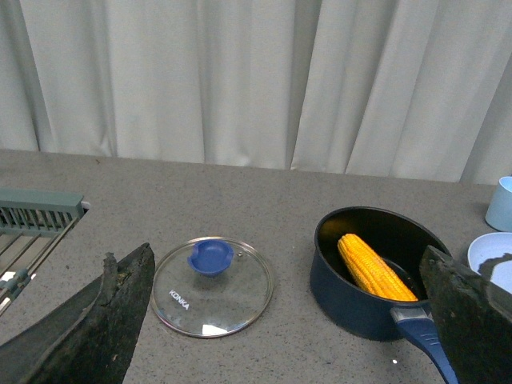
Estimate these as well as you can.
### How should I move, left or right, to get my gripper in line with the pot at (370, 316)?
right

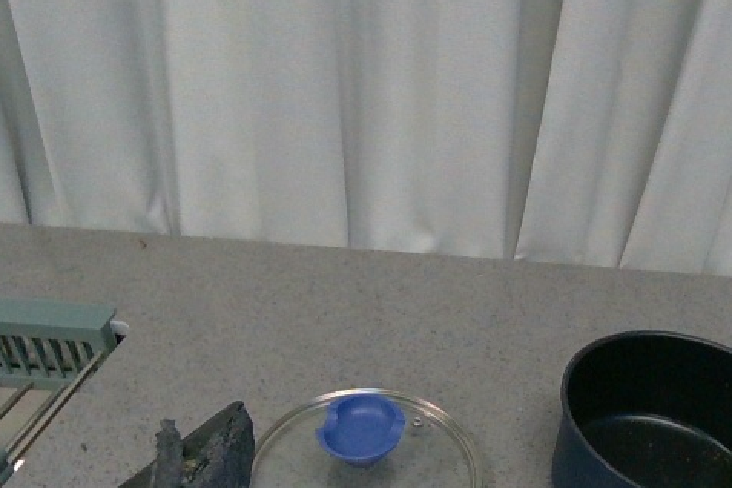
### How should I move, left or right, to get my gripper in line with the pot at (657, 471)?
right

